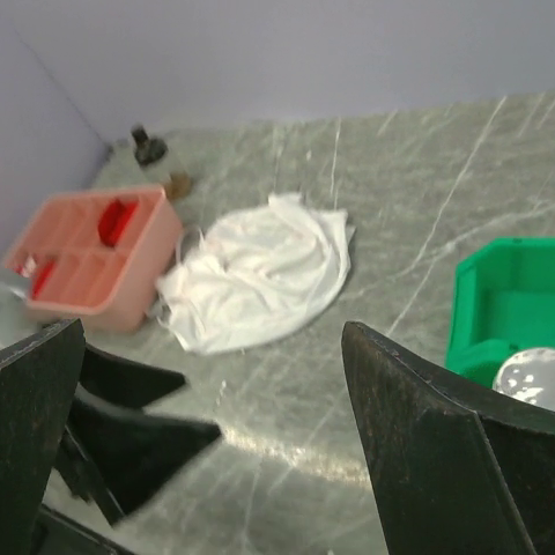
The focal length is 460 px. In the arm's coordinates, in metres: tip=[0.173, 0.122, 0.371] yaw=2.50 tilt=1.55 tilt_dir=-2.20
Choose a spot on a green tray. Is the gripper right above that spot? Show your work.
Green tray: pixel (522, 288)
Where the gripper would land: (401, 522)
Error right in the picture ~ 0.169 m
Error up in the picture ~ 0.203 m
Picture right, in the arm's axes = (cos(yaw), sin(yaw)) = (cos(2.50), sin(2.50)) = (-0.801, 0.598)
Picture up, in the arm's axes = (-sin(yaw), cos(yaw)) = (-0.598, -0.801)
Move = error right * picture right + error up * picture up = 0.169 * (-0.801, 0.598) + 0.203 * (-0.598, -0.801) = (-0.257, -0.062) m
Goal = tip + move = (0.173, 0.122) + (-0.257, -0.062) = (-0.084, 0.060) m
Length of the move = sqrt((-0.257)**2 + (-0.062)**2) = 0.264 m
Lined up (within 0.02 m)? 0.264 >= 0.02, so no
